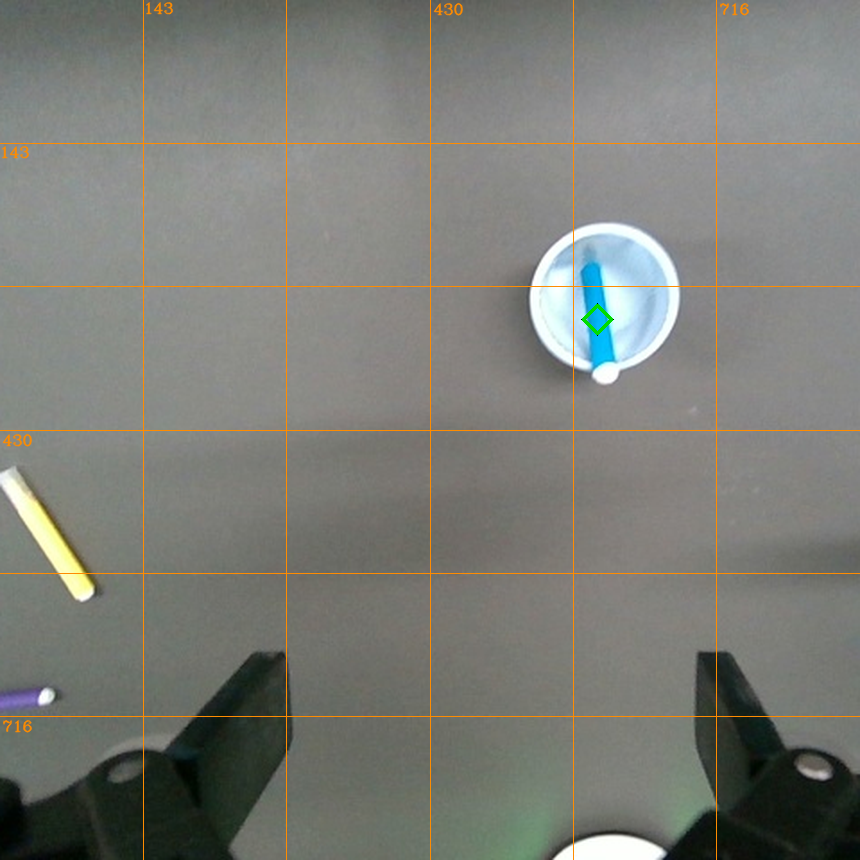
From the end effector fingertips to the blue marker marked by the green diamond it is 31.7 centimeters.
